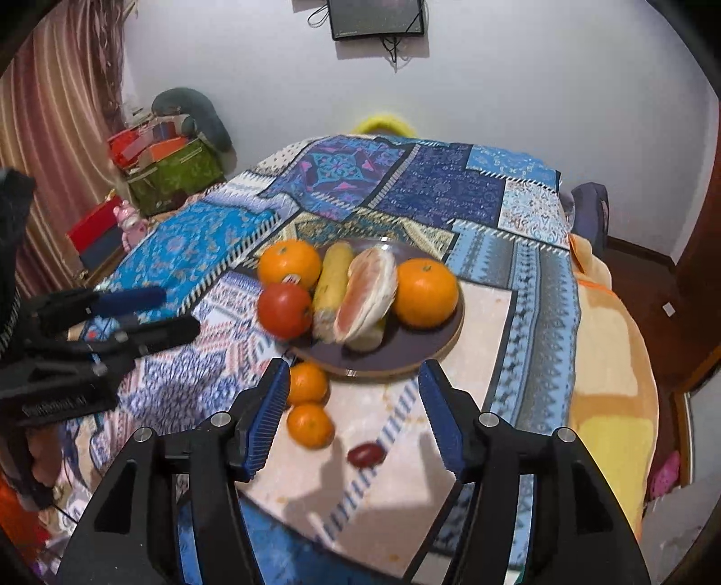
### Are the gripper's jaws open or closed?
The gripper's jaws are open, with a wide gap between them.

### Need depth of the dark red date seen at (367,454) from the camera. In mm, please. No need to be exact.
The dark red date seen at (367,454) sits about 178 mm away.

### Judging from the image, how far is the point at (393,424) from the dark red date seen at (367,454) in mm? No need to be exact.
approx 35 mm

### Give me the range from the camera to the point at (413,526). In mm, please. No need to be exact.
Approximately 146 mm.

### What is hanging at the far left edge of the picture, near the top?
A striped curtain

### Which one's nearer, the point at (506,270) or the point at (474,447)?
The point at (474,447) is nearer the lens.

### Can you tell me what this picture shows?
A black gripper reaches toward a plate of fruit on a patterned patchwork cloth, with a few more small fruits lying in front of it, in a room with pale walls and a striped curtain.

